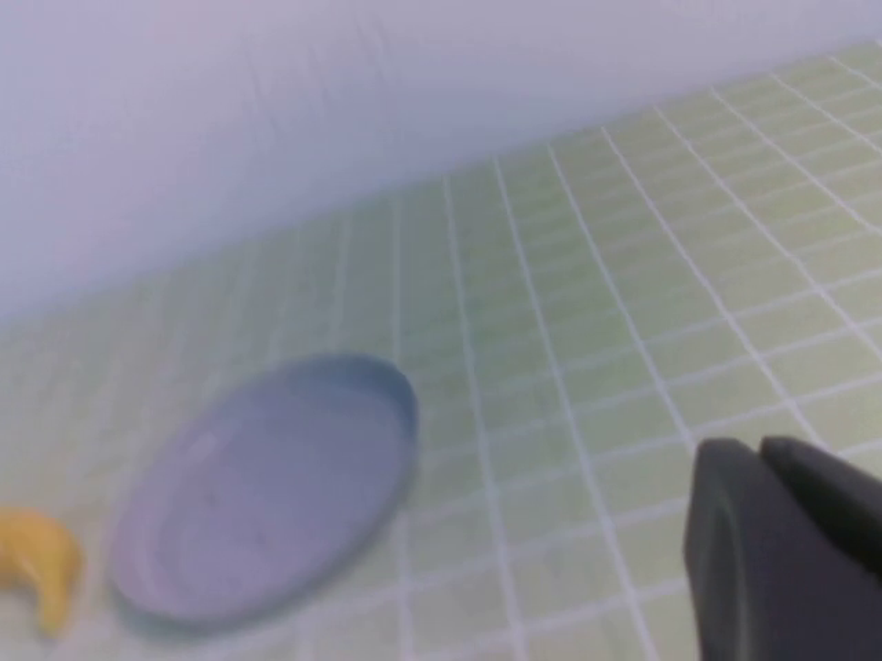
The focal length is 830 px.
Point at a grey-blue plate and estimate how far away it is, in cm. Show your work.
Position in the image: (263, 497)
Opposite edges: (122, 607), (408, 381)
Size in pixels = sqrt((408 - 122)**2 + (607 - 381)**2) = 365 px
True size ~ 20.2 cm
Distance from the camera = focal length * true size / size in pixels = 830 * 20.2 / 365 = 45.9 cm
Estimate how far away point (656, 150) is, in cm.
71.6
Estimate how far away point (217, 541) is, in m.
0.470
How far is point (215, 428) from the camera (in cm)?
56.5
